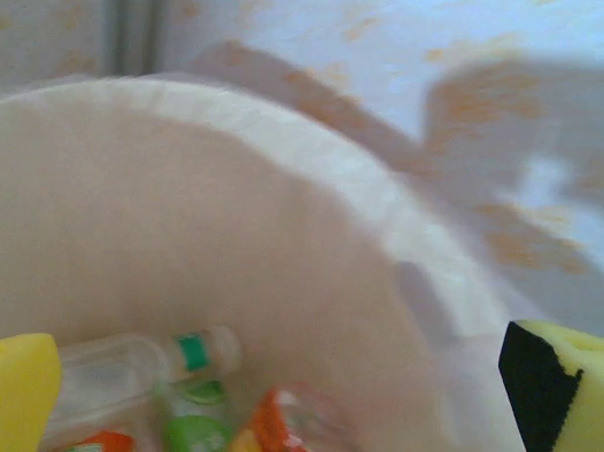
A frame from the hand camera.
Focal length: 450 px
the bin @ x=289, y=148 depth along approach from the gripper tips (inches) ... 6.0
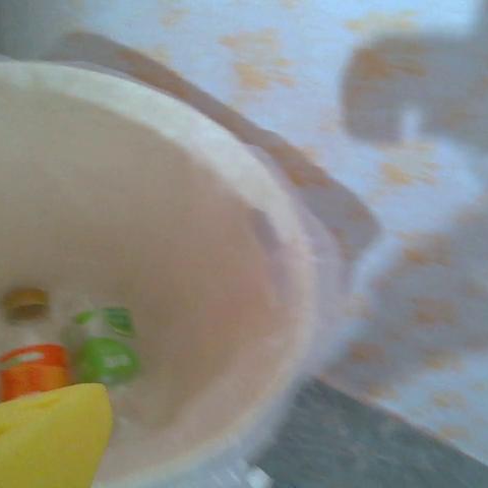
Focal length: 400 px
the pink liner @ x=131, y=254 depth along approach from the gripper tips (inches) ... 11.0
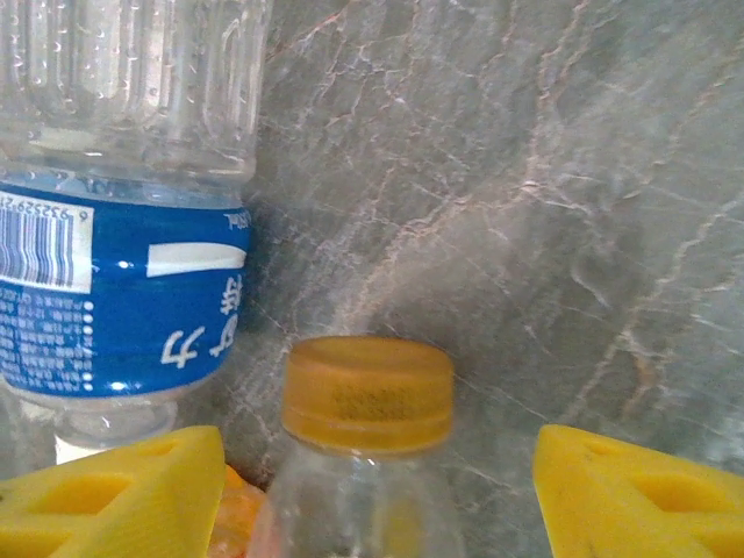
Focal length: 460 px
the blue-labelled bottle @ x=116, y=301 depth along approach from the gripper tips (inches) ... 0.7
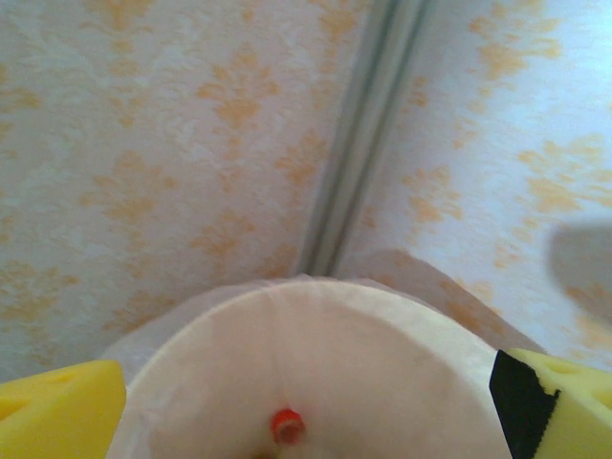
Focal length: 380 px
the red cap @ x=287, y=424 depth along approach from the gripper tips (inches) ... 6.3
